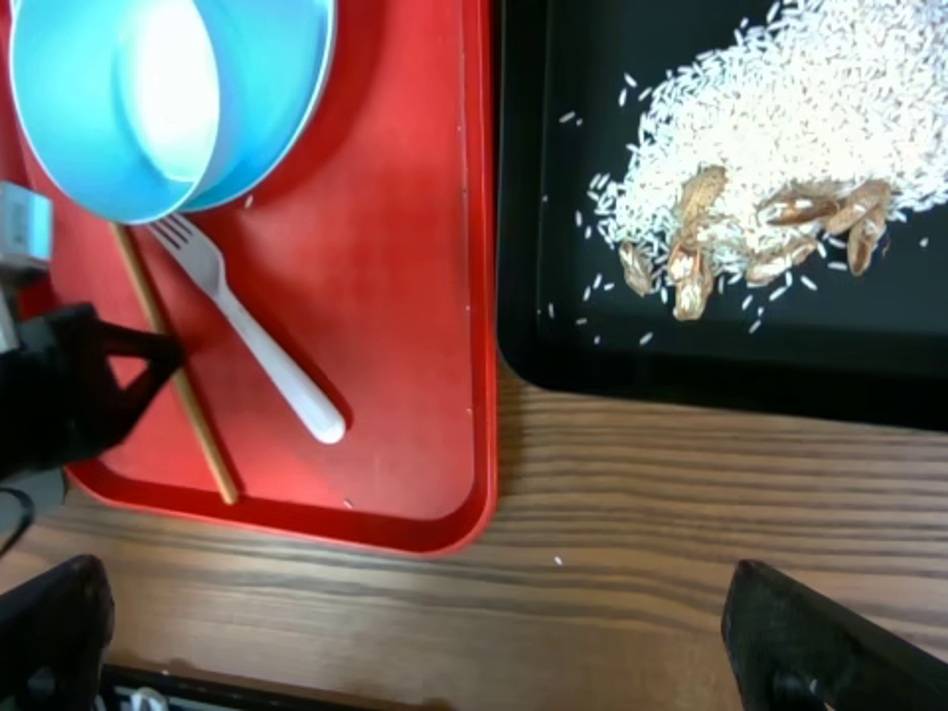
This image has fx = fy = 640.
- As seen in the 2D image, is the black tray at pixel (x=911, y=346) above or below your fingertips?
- above
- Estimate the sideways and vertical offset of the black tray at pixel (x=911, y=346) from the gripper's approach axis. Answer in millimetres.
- right by 194 mm and down by 30 mm
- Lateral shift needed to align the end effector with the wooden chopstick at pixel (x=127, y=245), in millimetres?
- left by 167 mm
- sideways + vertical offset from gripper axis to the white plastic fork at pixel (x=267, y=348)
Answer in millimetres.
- left by 83 mm and down by 71 mm
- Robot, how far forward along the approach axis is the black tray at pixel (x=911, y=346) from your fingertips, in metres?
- approximately 0.159 m
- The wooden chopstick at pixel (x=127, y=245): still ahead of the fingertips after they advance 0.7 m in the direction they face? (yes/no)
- no
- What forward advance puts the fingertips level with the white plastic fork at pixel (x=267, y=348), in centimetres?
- approximately 24.6 cm
